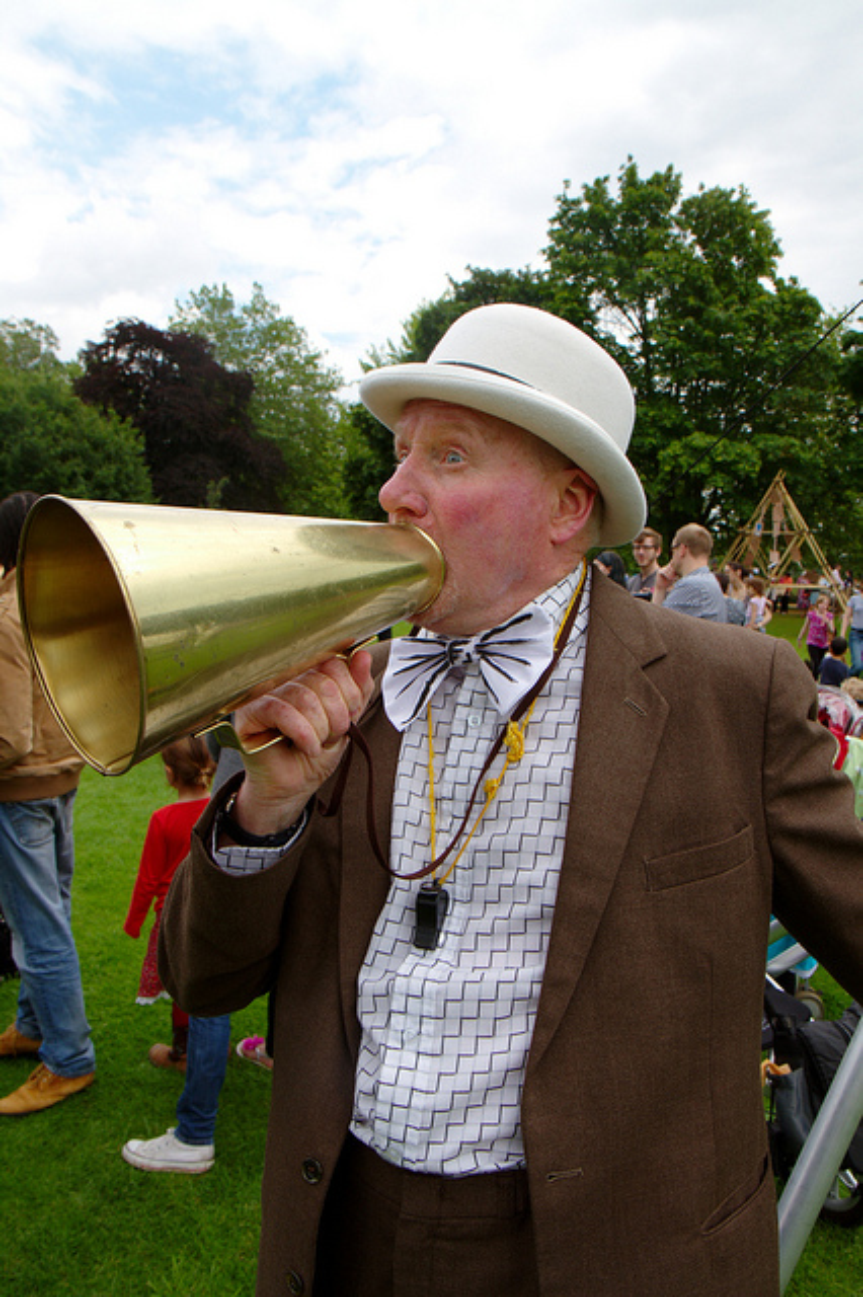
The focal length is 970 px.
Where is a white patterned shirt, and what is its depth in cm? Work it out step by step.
Location: (483, 937)
Endpoints: (422, 1168), (568, 576)
Size in the image = √((568 − 422)² + (1168 − 576)²) = 610 px
True size ≈ 46.6 cm
Distance = focal length × true size / size in the image = 970 × 46.6 / 610 = 74.1 cm
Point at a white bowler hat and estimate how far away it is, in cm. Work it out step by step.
Location: (531, 396)
Endpoints: (438, 345), (643, 491)
Size in the image = √((643 − 438)² + (491 − 345)²) = 252 px
True size ≈ 21.2 cm
Distance = focal length × true size / size in the image = 970 × 21.2 / 252 = 81.6 cm
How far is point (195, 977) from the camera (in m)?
0.77
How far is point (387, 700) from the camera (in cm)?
84.5
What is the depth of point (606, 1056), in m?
0.71
